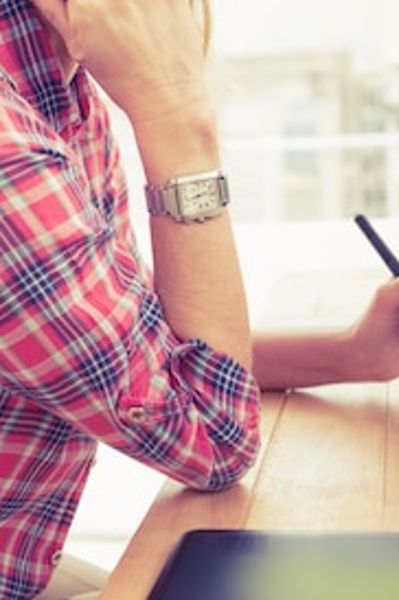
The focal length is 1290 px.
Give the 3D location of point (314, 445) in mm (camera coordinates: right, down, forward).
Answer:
(102, 130, 1162)

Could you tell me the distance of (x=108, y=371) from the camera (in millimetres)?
925

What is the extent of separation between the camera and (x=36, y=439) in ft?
3.44

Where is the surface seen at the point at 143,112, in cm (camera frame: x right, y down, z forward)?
(-5, -16, 112)

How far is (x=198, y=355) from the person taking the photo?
1.05 m

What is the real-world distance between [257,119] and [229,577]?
3350mm

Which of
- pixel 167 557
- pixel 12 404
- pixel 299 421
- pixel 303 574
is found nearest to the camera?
pixel 303 574

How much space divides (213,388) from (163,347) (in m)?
0.06

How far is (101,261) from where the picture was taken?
0.95 metres

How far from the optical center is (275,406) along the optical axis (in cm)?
131

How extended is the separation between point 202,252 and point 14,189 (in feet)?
0.74

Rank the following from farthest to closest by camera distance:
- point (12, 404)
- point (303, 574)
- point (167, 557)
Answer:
point (12, 404), point (167, 557), point (303, 574)

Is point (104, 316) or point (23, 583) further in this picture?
point (23, 583)

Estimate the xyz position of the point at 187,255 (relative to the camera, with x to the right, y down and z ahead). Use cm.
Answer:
(-1, -4, 109)

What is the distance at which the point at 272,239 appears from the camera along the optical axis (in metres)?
4.46

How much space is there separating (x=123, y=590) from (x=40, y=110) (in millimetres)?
491

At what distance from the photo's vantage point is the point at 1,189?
35.9 inches

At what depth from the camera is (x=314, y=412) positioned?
128cm

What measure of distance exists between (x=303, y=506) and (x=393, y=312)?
0.35 meters

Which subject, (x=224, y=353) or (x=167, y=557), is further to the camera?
(x=224, y=353)

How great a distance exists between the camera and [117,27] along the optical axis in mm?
1132

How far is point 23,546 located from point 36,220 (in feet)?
1.03
